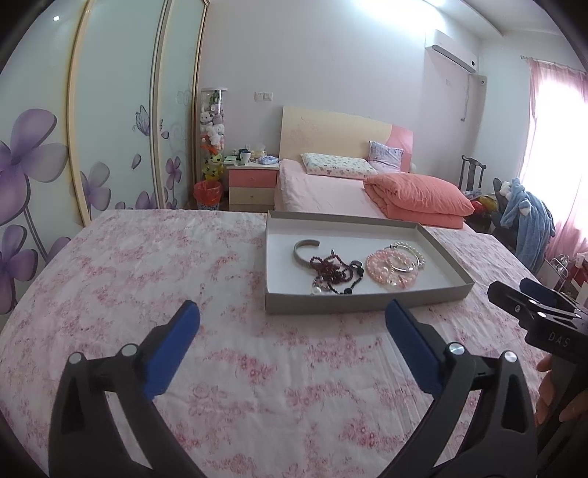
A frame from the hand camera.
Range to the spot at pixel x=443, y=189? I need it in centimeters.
122.9cm
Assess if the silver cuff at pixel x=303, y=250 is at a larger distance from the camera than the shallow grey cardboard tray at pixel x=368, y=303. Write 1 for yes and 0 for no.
1
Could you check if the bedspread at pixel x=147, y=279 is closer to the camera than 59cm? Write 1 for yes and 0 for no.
1
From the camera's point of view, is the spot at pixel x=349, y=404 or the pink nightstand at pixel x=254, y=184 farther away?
the pink nightstand at pixel x=254, y=184
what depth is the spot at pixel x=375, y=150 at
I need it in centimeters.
206.7cm
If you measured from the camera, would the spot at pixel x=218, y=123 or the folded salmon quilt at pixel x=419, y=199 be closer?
the folded salmon quilt at pixel x=419, y=199
